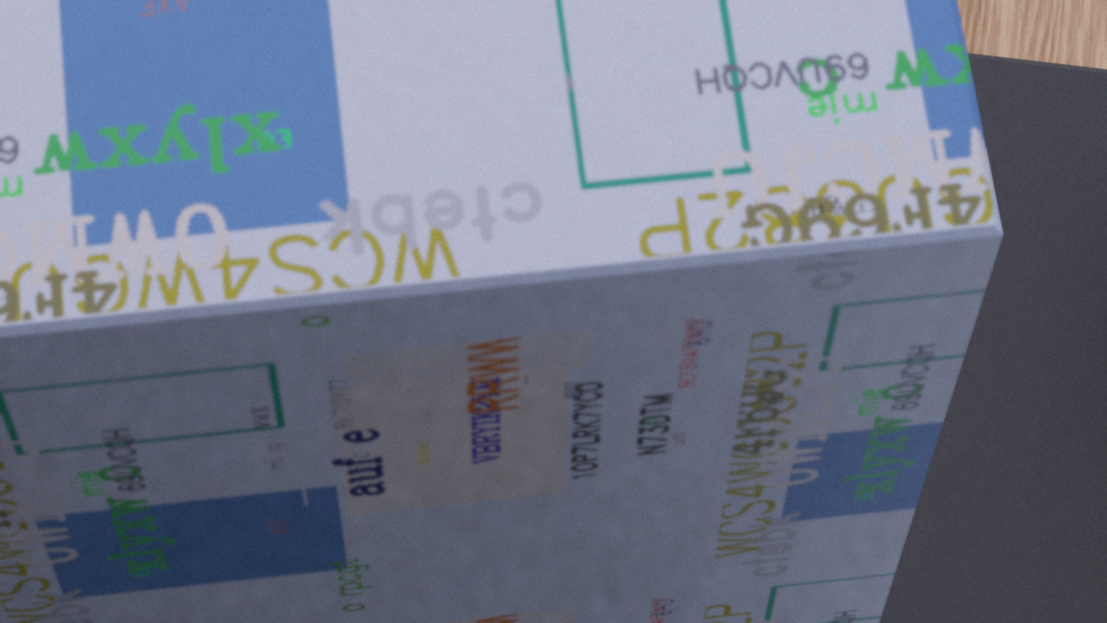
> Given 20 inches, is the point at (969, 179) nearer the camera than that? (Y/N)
Y.
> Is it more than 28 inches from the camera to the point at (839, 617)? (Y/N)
N.
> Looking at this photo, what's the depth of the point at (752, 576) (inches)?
The point at (752, 576) sits about 15.2 inches away.
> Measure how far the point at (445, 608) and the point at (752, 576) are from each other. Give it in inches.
The distance is about 1.5 inches.
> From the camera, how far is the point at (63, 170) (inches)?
Estimated at 12.0 inches.
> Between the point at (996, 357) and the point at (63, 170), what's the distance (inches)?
~10.5 inches
